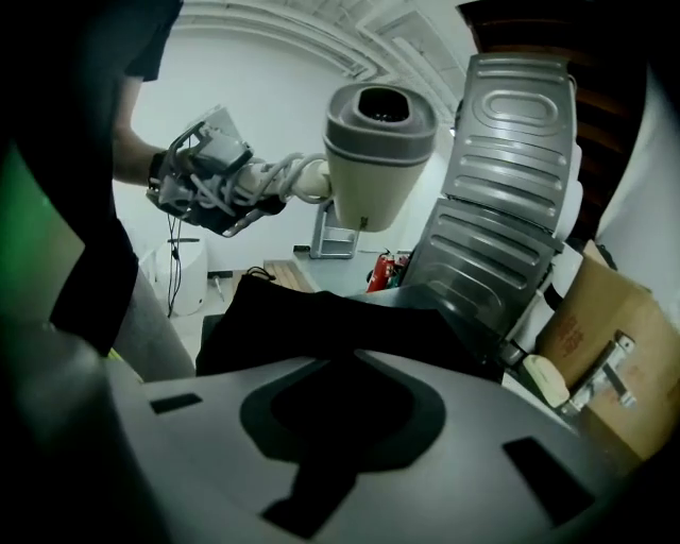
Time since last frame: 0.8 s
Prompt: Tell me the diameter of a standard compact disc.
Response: A standard compact disc is 12 centimetres in diameter.

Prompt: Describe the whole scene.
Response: A fisheye view shows a white-walled indoor space with exposed pipes or ducts along the ceiling. A person on the left wears a mechanical device on one hand, near a pale cup-shaped object with a grey top. Grey ribbed panels, a cardboard box and a red object are farther to the right, and a grey surface with dark markings fills the foreground.

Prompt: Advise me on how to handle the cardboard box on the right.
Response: Support it from underneath with both hands, after clearing away anything resting against it.

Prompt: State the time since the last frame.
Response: The time since the last frame is 0.8 s.

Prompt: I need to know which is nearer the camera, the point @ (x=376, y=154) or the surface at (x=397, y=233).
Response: The point @ (x=376, y=154) is closer to the camera.

